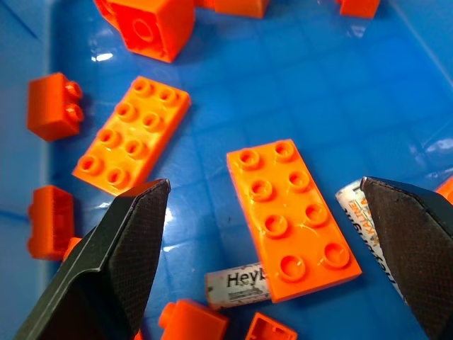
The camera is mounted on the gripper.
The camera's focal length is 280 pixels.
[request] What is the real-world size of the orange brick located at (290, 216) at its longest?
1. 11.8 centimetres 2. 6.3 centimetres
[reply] 2
